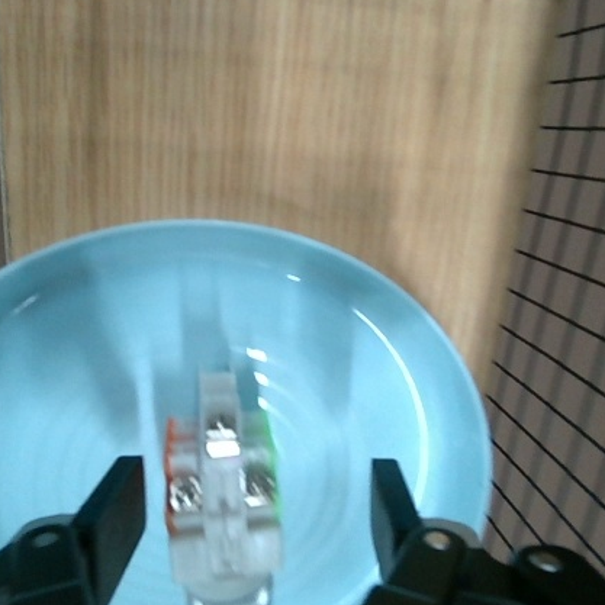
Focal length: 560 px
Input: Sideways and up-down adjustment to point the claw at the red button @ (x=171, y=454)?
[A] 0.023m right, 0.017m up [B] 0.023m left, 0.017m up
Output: [B] 0.023m left, 0.017m up
